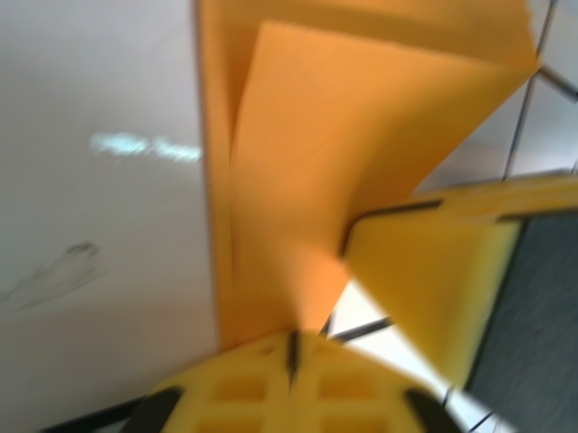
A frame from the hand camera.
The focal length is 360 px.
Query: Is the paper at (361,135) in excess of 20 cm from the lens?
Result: No.
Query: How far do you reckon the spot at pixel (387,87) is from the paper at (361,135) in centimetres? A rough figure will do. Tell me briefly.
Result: 1 cm
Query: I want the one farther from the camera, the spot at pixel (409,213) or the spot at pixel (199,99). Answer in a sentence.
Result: The spot at pixel (409,213) is farther.
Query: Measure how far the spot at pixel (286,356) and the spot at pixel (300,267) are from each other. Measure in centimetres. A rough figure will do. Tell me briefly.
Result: Straight line: 2 cm.
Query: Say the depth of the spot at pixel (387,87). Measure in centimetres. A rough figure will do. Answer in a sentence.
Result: It's about 8 cm away.
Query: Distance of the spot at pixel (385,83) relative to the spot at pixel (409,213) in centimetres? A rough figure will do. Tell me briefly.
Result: ~3 cm
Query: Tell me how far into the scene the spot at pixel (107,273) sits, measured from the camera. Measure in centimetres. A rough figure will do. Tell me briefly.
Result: 6 cm.
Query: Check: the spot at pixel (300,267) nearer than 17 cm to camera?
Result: Yes.
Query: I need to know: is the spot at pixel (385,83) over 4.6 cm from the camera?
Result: Yes.
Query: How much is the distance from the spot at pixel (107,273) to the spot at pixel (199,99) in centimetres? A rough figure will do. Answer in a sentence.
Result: I'd say 3 cm.
